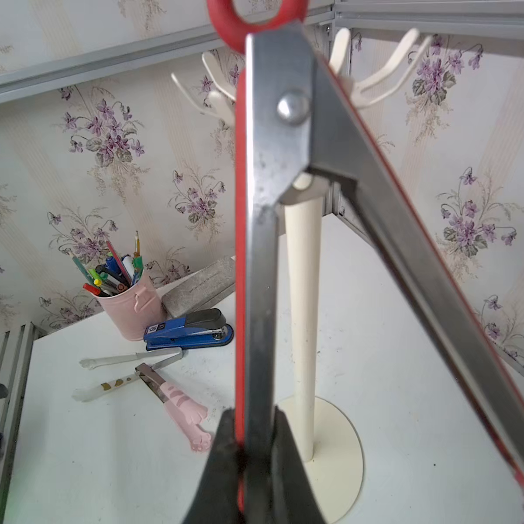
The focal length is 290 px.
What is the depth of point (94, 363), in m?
0.521
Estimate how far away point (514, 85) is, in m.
0.352
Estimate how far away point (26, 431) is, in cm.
45.7
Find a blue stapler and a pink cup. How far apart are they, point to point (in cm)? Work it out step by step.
Blue stapler: pixel (200, 330), depth: about 50.1 cm
Pink cup: pixel (133, 308), depth: about 49.8 cm
Difference across the image: about 11.8 cm
Depth difference = 50.1 - 49.8 = 0.3 cm
Straight-line distance = sqrt(difference across the image^2 + depth difference^2) = sqrt(11.8^2 + 0.3^2) = 11.8 cm
